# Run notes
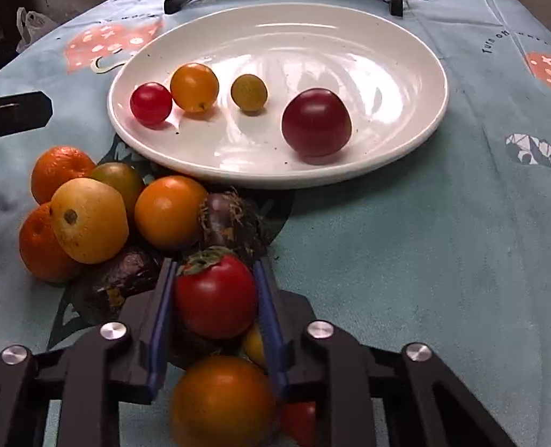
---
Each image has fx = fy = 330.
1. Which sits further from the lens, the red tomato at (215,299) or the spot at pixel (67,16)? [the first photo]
the spot at pixel (67,16)
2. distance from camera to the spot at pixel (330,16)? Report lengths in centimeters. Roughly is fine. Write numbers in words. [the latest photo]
twenty-eight centimetres
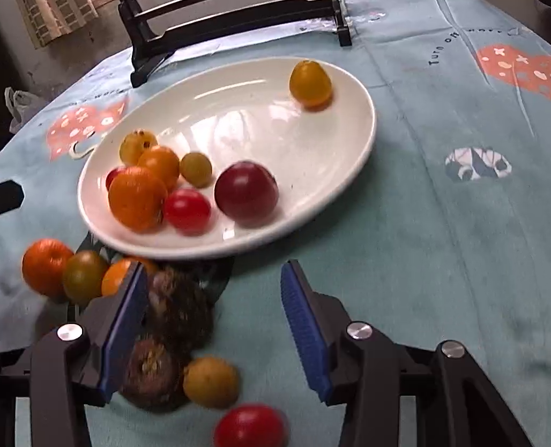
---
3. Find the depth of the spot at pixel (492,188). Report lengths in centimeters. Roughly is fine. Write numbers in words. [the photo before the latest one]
seventeen centimetres
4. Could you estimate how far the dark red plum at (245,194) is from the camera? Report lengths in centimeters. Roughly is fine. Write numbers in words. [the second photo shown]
nineteen centimetres
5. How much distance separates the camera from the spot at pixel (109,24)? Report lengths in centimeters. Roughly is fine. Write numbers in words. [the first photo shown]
thirty-nine centimetres
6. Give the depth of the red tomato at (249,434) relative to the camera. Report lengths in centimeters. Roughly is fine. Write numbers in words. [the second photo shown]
eleven centimetres
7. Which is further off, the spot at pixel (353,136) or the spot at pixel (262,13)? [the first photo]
the spot at pixel (262,13)
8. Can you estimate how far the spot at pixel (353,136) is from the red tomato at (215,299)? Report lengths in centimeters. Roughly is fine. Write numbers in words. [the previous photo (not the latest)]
fourteen centimetres
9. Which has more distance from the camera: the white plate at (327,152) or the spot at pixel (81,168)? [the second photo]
the spot at pixel (81,168)
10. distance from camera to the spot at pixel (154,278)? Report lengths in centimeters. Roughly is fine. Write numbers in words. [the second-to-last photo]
fourteen centimetres
